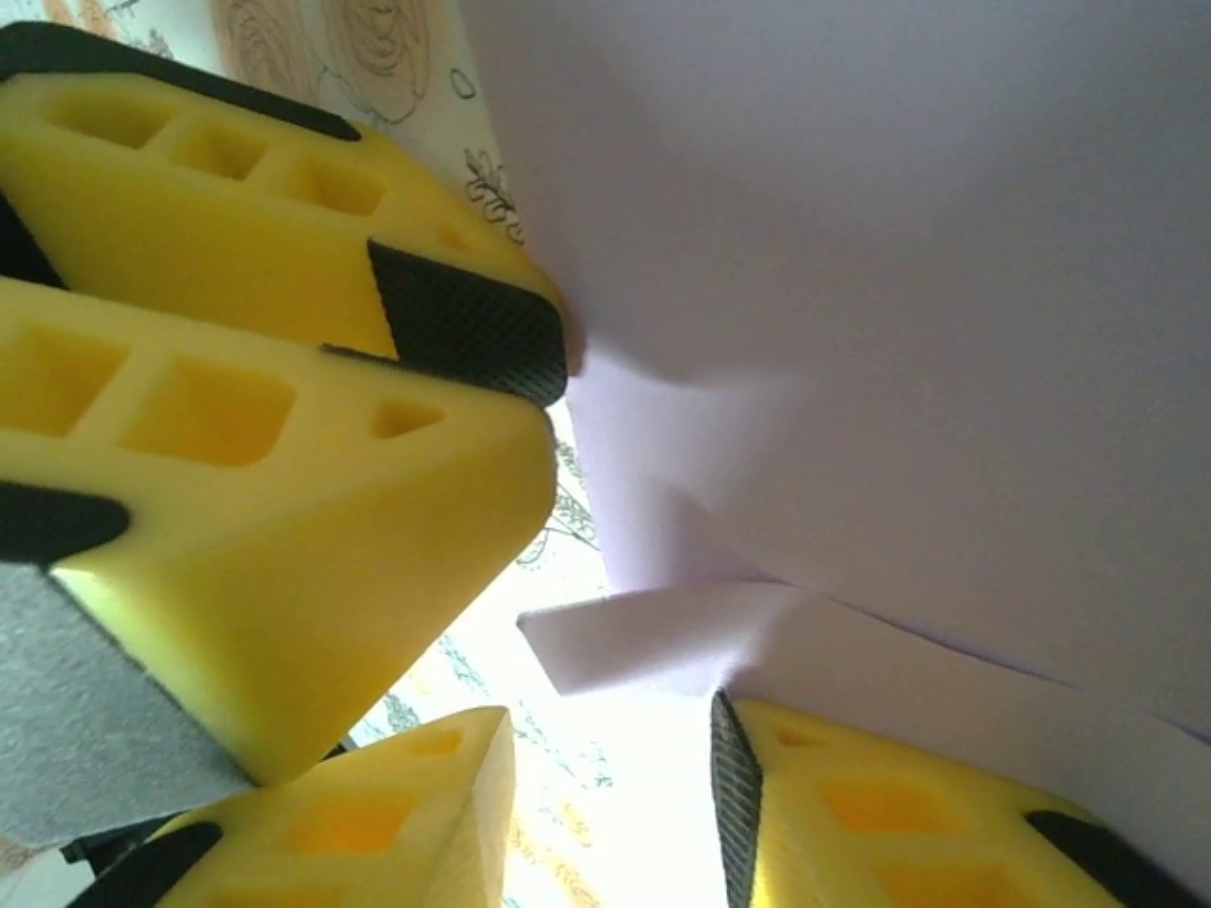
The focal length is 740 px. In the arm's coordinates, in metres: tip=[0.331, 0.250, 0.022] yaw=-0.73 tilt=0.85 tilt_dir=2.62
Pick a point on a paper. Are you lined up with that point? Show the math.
Paper: pixel (918, 218)
Spot straight below the gripper: (695, 674)
Error right in the picture ≈ 0.018 m
Error up in the picture ≈ 0.066 m
Picture right, in the arm's axes = (cos(yaw), sin(yaw)) = (cos(-0.73), sin(-0.73)) = (0.745, -0.667)
Picture up, in the arm's axes = (-sin(yaw), cos(yaw)) = (0.667, 0.745)
Move = error right × picture right + error up × picture up = 0.018 × (0.745, -0.667) + 0.066 × (0.667, 0.745) = (0.057, 0.037) m
Goal = tip + move = (0.331, 0.250) + (0.057, 0.037) = (0.388, 0.287) m
Length of the move = √(0.057² + 0.037²) = 0.068 m
Lined up (within 0.02 m)? 0.068 ≥ 0.02, so no
